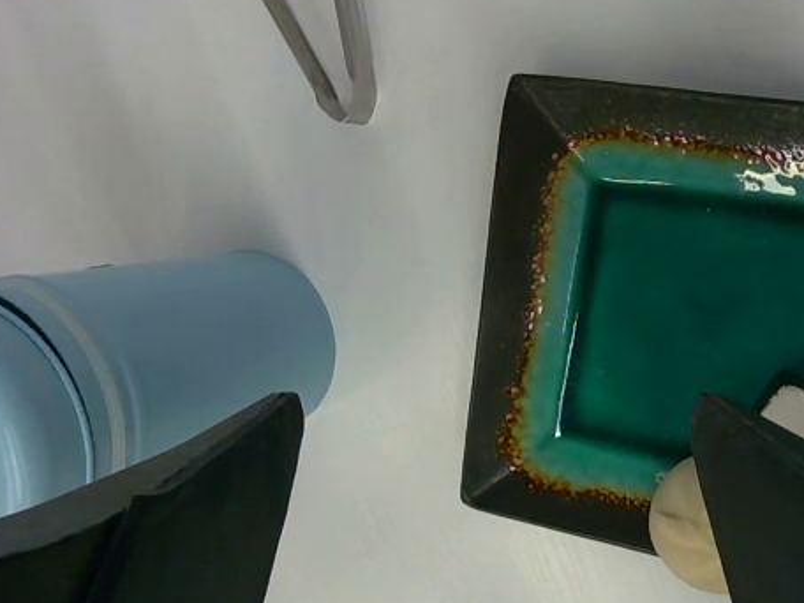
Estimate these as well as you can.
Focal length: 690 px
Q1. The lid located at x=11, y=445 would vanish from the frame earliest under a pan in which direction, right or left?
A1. right

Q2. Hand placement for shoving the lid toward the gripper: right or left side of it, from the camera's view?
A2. left

